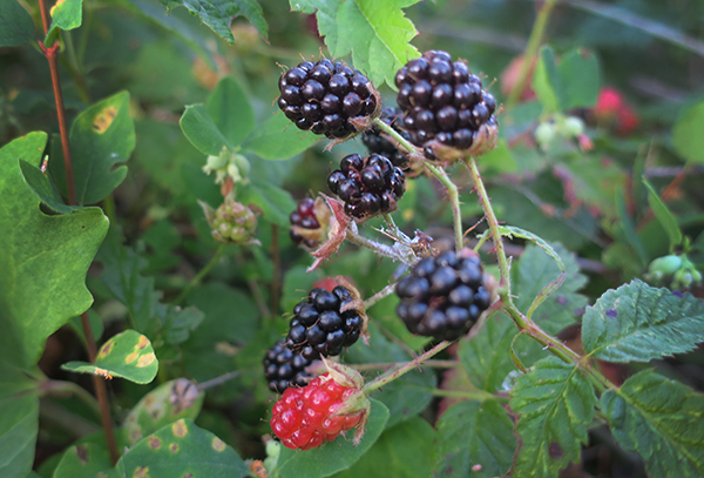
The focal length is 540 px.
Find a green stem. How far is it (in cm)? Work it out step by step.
Position in the image: (404, 368)
Opposite edges: (364, 391), (453, 342)
Span in the image = √((453 − 364)² + (391 − 342)²) = 102 px
True span ≈ 1.8 cm
Depth = focal length × true span / span in the image = 540 × 1.8 / 102 = 9.5 cm
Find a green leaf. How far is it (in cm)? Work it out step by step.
Position in the image: (97, 149)
Opposite edges: (76, 200), (123, 92)
Span in the image = √((123 − 76)² + (200 − 92)²) = 118 px
True span ≈ 2.6 cm
Depth = focal length × true span / span in the image = 540 × 2.6 / 118 = 11.9 cm
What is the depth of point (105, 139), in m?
0.12
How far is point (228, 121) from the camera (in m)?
0.14
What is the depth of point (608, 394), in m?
0.10
